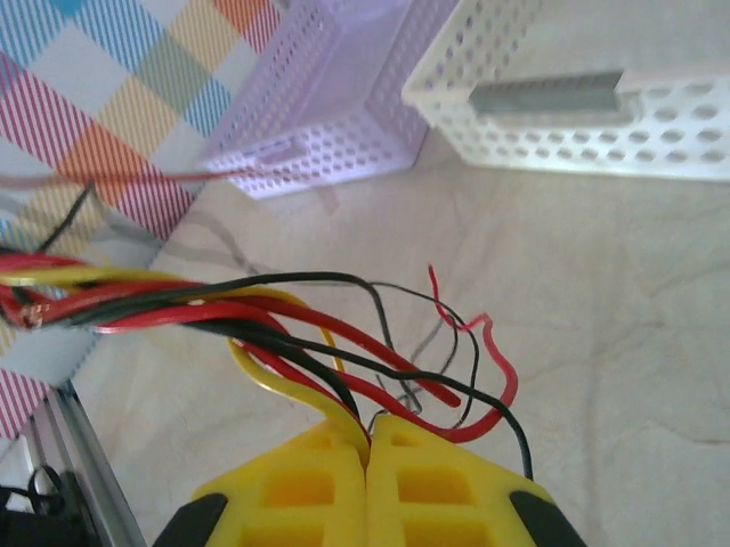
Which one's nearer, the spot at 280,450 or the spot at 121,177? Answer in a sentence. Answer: Pretty sure it's the spot at 280,450.
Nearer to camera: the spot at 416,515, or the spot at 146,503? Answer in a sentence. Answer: The closer one is the spot at 416,515.
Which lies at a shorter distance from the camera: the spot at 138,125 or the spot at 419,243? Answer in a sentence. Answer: The spot at 419,243 is in front.
